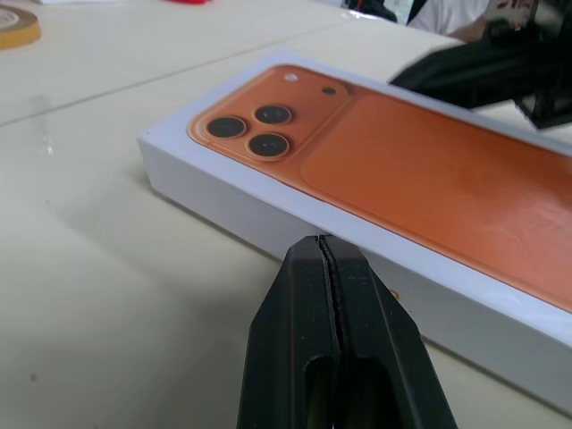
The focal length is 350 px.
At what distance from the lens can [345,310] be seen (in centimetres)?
6.3

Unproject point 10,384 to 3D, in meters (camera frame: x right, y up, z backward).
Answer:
(-0.065, -0.040, -0.082)

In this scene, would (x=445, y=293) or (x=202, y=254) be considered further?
(x=202, y=254)

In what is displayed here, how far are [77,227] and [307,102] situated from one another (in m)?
0.099

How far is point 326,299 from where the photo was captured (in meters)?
0.066

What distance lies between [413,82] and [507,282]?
10.4cm

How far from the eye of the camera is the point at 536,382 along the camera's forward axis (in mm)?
94

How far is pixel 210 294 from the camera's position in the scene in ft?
0.359

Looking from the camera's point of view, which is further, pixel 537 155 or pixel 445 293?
pixel 537 155

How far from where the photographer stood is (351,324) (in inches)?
2.38

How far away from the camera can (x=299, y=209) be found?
0.102 meters

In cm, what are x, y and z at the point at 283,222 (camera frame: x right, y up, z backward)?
(-0.1, -0.2, -10.6)

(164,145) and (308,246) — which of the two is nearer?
(308,246)

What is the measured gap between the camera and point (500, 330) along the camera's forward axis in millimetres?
89

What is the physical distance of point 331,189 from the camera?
0.358ft

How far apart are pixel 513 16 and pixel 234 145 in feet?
0.431

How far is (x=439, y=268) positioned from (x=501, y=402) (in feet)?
0.143

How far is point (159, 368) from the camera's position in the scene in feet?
0.294

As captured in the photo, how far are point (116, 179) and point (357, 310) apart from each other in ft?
0.405

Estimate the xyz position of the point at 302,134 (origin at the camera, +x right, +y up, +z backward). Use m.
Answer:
(0.006, 0.029, -0.129)

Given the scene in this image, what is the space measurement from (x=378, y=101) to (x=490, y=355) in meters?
0.103
